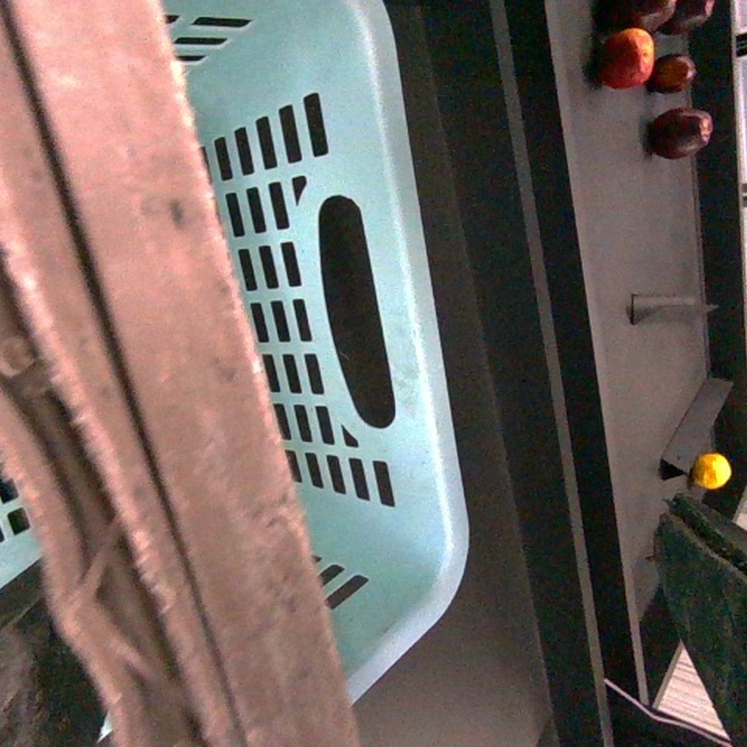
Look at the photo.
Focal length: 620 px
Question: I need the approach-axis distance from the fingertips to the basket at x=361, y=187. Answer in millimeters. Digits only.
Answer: 187

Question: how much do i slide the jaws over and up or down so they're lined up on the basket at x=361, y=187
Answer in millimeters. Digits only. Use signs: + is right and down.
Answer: (-3, -6)

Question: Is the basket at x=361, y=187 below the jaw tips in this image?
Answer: no

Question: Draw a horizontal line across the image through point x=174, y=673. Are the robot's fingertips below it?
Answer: no

